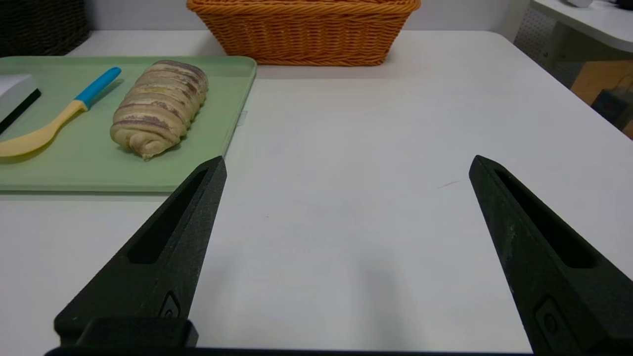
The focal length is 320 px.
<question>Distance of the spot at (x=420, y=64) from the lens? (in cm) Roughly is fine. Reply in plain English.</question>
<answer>The estimated depth of the spot at (x=420, y=64) from the camera is 46 cm.</answer>
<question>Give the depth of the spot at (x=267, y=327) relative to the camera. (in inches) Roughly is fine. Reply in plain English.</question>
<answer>In camera coordinates, the spot at (x=267, y=327) has a depth of 7 in.</answer>
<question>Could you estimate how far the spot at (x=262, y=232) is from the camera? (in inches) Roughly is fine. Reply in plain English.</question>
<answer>From where the picture was taken, the spot at (x=262, y=232) is about 9 in away.</answer>
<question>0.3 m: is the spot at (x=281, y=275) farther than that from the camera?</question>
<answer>No.</answer>
